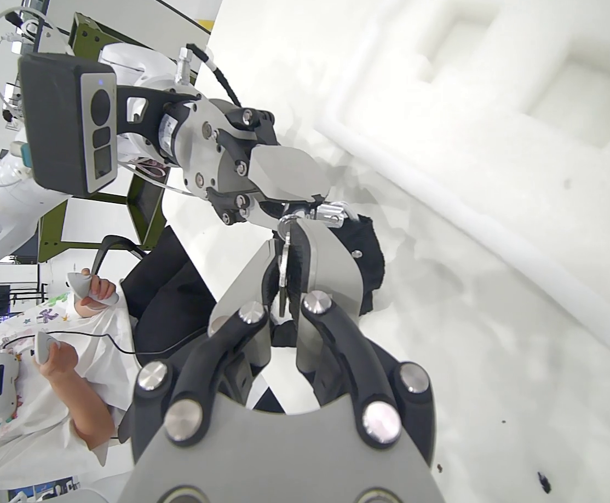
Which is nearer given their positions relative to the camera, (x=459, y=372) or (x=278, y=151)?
(x=278, y=151)

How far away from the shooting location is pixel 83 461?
591 mm

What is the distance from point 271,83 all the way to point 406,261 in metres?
0.287

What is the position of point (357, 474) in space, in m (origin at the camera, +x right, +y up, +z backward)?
(0.011, -0.046, -0.053)

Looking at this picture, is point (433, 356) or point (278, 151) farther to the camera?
point (433, 356)

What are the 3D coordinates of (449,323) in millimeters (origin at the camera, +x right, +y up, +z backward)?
(114, -58, -213)

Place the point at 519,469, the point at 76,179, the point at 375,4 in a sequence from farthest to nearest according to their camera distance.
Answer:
the point at 375,4
the point at 519,469
the point at 76,179

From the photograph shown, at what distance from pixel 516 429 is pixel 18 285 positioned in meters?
6.575

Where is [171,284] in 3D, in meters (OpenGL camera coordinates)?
(-0.312, -0.078, -0.589)

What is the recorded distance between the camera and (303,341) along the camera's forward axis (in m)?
0.089

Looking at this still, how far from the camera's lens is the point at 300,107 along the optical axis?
30.5 cm

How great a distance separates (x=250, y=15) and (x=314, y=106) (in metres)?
0.217

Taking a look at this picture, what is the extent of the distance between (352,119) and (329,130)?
23 millimetres

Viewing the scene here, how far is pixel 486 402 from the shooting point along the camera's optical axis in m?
0.196

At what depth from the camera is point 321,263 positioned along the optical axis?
0.102 meters

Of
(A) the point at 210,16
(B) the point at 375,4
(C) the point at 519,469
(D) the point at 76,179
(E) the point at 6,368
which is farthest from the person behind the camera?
(A) the point at 210,16

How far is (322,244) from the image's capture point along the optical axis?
10.7cm

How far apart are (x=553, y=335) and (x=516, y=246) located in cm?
7.4

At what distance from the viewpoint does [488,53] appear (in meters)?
0.162

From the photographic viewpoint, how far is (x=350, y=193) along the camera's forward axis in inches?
10.57

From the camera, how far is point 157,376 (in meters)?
0.068

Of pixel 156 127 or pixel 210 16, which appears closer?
pixel 156 127

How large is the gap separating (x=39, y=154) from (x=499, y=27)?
11.16 inches
